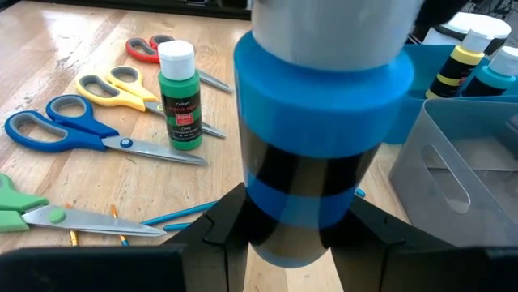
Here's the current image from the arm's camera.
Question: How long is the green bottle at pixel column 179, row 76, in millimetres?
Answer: 99 millimetres, roughly.

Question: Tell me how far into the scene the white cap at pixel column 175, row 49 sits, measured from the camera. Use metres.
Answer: Roughly 0.198 metres.

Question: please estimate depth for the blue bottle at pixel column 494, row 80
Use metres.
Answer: 0.283 metres.

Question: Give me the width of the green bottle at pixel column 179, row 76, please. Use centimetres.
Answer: Probably around 3.0 centimetres.

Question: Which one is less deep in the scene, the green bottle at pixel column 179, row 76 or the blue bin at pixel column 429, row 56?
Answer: It looks like the green bottle is nearer.

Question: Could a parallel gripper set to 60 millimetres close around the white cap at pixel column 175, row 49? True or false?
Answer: true

